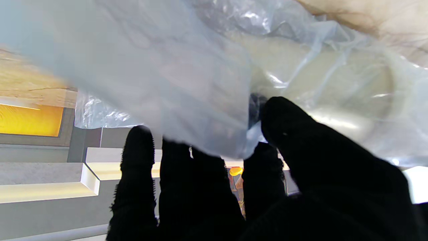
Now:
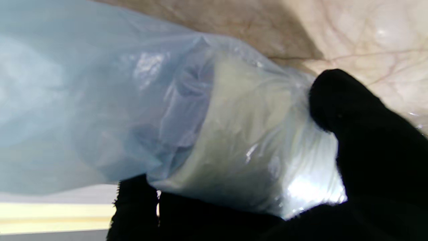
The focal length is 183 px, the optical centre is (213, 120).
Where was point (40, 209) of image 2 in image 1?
[117, 166]
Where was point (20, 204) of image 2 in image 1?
[105, 163]
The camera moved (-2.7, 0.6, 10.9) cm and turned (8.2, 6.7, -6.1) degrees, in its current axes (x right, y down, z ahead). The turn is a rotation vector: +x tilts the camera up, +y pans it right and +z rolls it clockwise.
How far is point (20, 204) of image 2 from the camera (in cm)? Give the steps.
Match in image 1: (105, 163)
Lens distortion: too large to triangulate
Depth ≈ 24.7 cm
